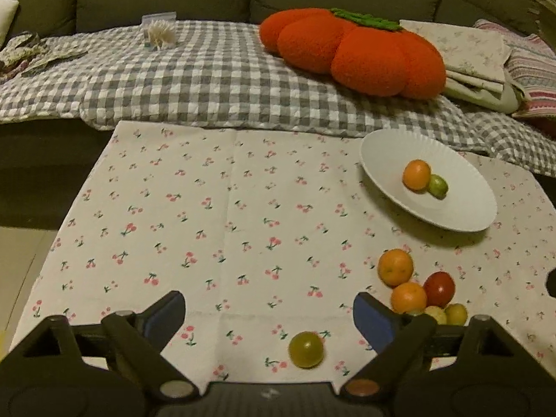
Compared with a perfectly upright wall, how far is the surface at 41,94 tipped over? 70°
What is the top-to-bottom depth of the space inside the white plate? 3.4 cm
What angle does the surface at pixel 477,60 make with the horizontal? 33°
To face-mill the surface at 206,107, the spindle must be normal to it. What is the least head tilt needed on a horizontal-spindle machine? 44°
